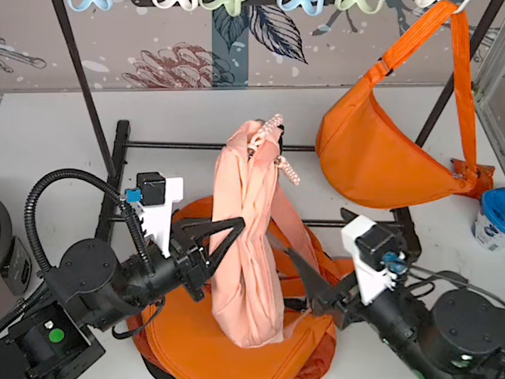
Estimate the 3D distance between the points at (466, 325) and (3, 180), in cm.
91.0
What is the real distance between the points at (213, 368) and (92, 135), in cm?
44.8
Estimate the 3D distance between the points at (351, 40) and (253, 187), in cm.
66.2
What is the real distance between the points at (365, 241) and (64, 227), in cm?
67.0
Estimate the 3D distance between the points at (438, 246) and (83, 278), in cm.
72.7
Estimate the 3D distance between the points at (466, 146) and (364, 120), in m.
0.174
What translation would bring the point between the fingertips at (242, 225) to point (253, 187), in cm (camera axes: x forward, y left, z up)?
-0.2, -1.4, 4.7
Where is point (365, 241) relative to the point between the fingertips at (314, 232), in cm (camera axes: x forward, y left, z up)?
-12.9, -2.2, 1.6
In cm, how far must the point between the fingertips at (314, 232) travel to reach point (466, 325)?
20.6
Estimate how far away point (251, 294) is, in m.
0.624
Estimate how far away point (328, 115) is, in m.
0.869
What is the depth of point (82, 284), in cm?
49.9
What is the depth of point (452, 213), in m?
1.008
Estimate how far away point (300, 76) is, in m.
1.253
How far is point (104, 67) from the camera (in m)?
1.234
